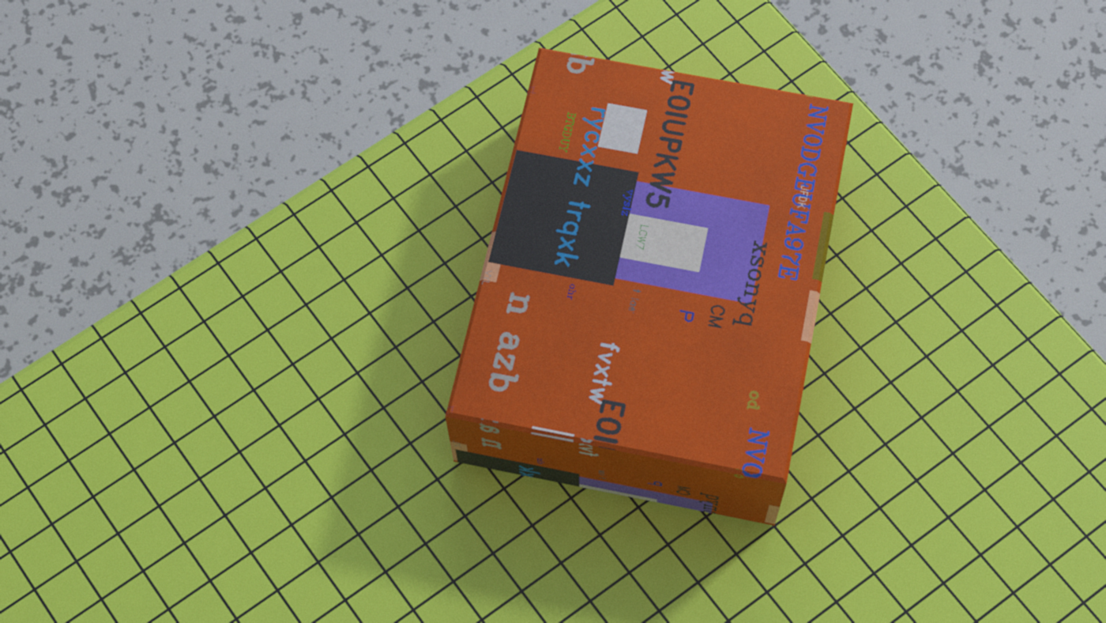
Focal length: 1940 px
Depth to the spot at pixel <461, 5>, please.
124.7 centimeters
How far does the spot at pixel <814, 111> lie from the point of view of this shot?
39.8 centimeters
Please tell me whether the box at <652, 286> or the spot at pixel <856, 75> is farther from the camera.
the spot at pixel <856, 75>
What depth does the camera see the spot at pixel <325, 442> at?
40.0 centimeters
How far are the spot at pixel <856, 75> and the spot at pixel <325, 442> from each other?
87.3 centimeters
